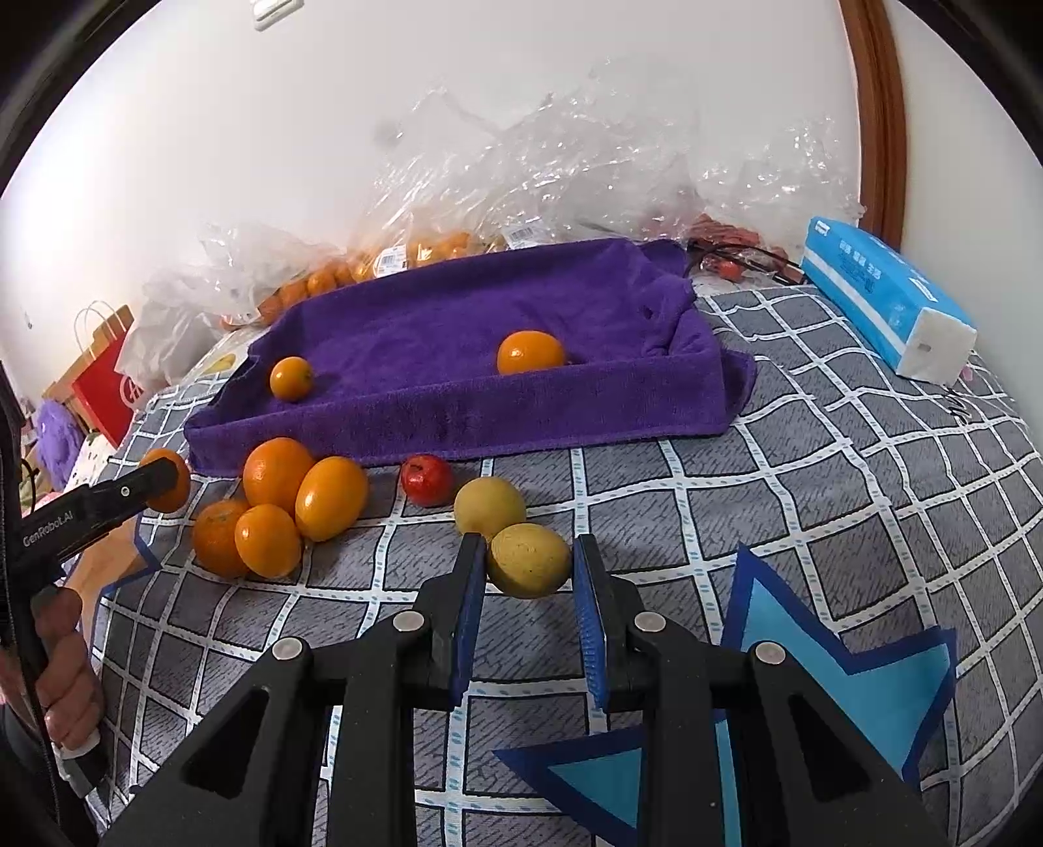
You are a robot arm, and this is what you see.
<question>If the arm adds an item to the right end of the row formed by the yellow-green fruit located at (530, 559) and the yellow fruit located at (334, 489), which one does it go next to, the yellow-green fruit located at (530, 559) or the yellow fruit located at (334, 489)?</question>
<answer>the yellow-green fruit</answer>
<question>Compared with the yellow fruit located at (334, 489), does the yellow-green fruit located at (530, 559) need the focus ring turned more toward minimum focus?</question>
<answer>yes</answer>
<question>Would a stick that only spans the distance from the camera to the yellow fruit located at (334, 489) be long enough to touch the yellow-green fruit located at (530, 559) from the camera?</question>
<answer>yes</answer>
